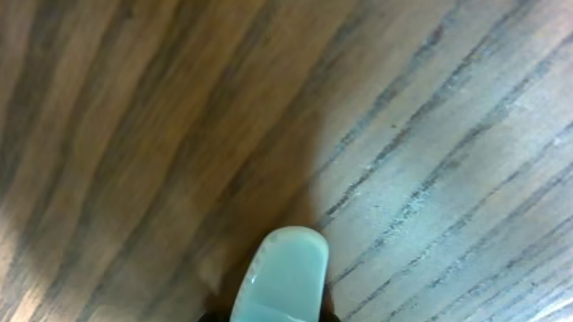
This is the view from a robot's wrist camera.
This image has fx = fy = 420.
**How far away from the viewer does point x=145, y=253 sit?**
Approximately 8.1 centimeters.

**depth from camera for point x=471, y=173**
Approximately 7.5 centimeters.

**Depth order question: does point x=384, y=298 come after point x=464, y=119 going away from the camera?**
Yes.

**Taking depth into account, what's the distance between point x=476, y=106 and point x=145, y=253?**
Approximately 6.6 centimeters.

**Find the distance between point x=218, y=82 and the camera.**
Approximately 6.5 centimeters.

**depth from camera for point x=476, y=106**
Approximately 6.9 centimeters.

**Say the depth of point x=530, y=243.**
Approximately 8.4 centimeters.

